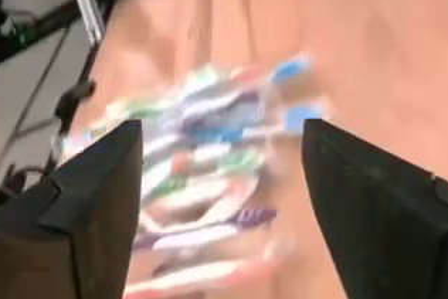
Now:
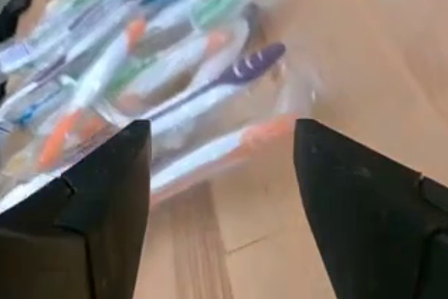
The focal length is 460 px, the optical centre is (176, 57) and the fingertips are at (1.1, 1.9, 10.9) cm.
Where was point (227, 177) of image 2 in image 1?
[218, 296]
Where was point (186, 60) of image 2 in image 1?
[208, 193]
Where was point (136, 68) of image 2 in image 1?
[170, 187]
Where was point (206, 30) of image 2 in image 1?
[227, 175]
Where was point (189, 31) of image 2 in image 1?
[215, 171]
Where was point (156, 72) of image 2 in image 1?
[184, 196]
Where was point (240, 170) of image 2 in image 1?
[228, 294]
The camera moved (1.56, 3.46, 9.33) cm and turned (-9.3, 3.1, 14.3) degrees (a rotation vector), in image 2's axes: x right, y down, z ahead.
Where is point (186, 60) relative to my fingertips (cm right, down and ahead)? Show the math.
Match in image 1: (208, 193)
Lens distortion: small
Without the rotation = (208, 193) rotated by (9.3, -3.1, -14.3) degrees = (205, 107)
Parallax in y = 107 - 60 = 47 px
Pixels from centre = 107 - 57 = 50 px
Depth = (focal length × move down - pixels from centre × move ahead) / parallax = (460 × 3.46 - 50 × 9.33) / 47 = (1591.6 - 466.5) / 47 = 1125.1 / 47 = 23.9 cm
Right of the camera = (x - centre x) × depth / focal length = (186 - 176) × 23.9 / 460 = 0.5 cm
Down from the camera = (y - centre y) × depth / focal length = (60 - 57) × 23.9 / 460 = 0.2 cm
Offset = (right, down, depth) - fingertips = (0.5, 0.2, 23.9) - (1.1, 1.9, 10.9) = (-0.6, -1.7, 13.0) cm
Between the fingers? no
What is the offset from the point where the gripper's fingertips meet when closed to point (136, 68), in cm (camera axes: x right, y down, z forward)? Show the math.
Match in image 1: (170, 187)
Lens distortion: small
Without the rotation = (170, 187) rotated by (9.3, -3.1, -14.3) degrees = (168, 111)
Parallax in y = 111 - 68 = 43 px
Pixels from centre = 111 - 57 = 54 px
Depth = (focal length × move down - pixels from centre × move ahead) / parallax = (460 × 3.46 - 54 × 9.33) / 43 = (1591.6 - 503.82) / 43 = 1087.78 / 43 = 25.3 cm
Right of the camera = (x - centre x) × depth / focal length = (136 - 176) × 25.3 / 460 = -2.2 cm
Down from the camera = (y - centre y) × depth / focal length = (68 - 57) × 25.3 / 460 = 0.6 cm
Offset = (right, down, depth) - fingertips = (-2.2, 0.6, 25.3) - (1.1, 1.9, 10.9) = (-3.3, -1.3, 14.4) cm
Between the fingers? no
